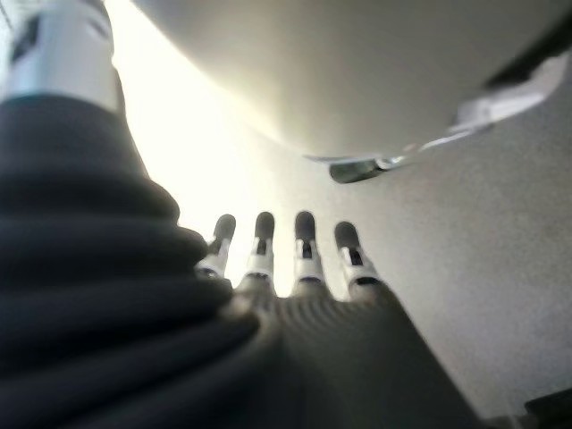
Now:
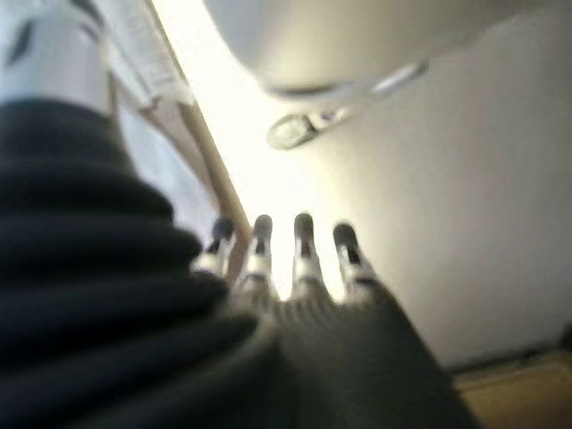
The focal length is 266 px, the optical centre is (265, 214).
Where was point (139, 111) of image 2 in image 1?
hidden
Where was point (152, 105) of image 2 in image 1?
hidden
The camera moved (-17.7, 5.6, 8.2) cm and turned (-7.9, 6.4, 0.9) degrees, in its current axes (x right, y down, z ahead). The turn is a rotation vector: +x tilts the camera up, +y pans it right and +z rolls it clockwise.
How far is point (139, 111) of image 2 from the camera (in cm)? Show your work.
Match in image 1: hidden, so can't triangulate
Estimated depth ≈ 32.8 cm
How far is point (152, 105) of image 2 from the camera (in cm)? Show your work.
Match in image 1: hidden, so can't triangulate
Estimated depth ≈ 33.8 cm
